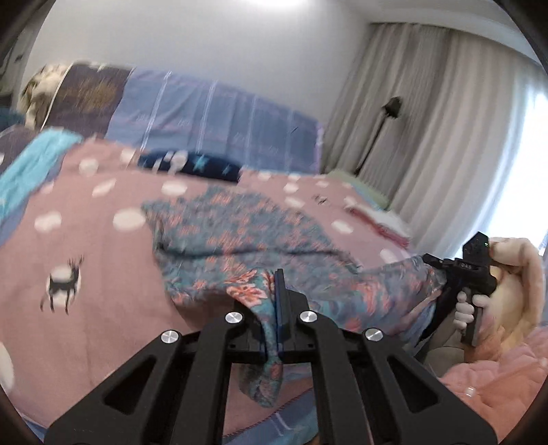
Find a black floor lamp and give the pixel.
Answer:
[393,107]

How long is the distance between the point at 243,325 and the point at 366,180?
1637 millimetres

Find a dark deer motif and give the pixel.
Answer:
(64, 284)

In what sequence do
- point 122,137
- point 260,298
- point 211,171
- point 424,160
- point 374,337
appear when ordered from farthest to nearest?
point 424,160
point 122,137
point 211,171
point 260,298
point 374,337

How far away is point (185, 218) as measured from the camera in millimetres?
385

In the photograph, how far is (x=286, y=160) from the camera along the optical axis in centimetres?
139.3

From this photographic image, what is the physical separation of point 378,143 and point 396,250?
1079 mm

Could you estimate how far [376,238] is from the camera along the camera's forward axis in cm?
67.2

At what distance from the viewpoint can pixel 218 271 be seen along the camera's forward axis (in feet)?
0.99

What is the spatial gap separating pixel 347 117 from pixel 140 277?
1.93 metres

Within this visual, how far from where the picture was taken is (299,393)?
0.588 feet

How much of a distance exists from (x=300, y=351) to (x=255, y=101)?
146.6cm

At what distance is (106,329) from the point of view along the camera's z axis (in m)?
0.16

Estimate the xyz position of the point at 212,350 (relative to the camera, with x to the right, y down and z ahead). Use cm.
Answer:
(-1.9, 4.0, 5.5)

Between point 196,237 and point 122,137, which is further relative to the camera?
point 122,137

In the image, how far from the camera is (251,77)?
1.23 m

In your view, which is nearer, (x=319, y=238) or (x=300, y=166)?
(x=319, y=238)

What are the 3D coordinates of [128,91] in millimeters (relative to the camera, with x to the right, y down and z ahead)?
(-807, -743, 806)

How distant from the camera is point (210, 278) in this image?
0.935 ft
